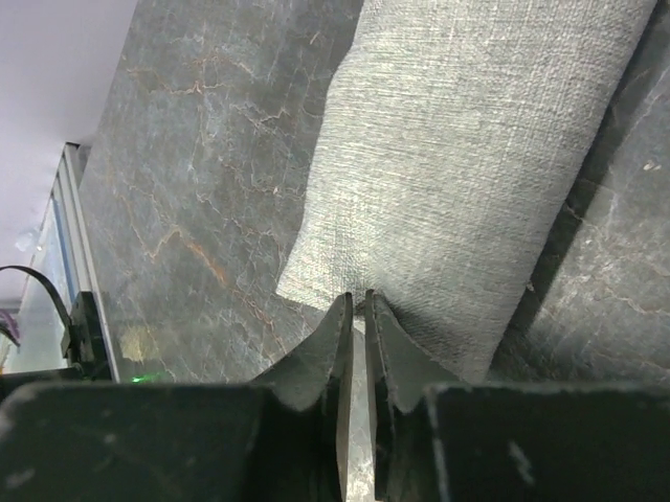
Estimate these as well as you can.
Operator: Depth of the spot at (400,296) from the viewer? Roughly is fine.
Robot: 5 in
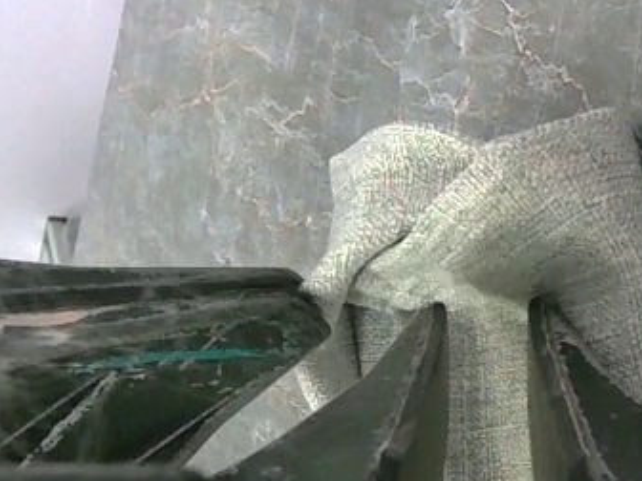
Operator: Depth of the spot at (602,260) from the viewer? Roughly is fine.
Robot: 5 in
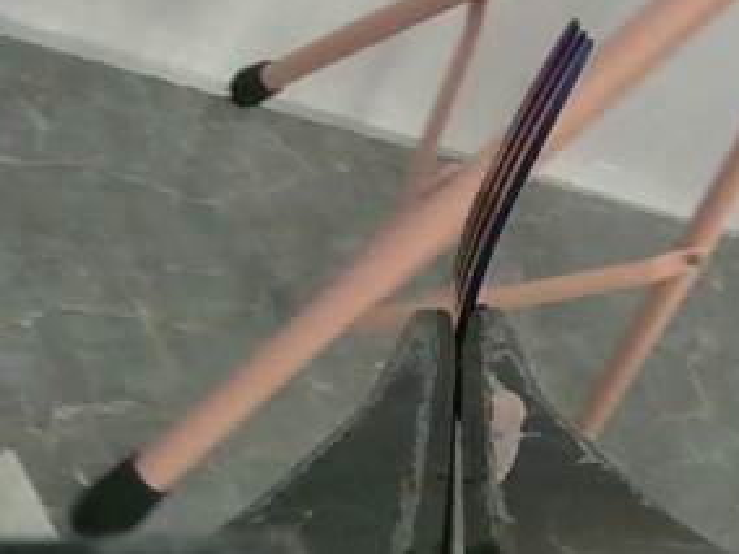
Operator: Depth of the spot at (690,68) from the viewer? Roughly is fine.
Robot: 29 in
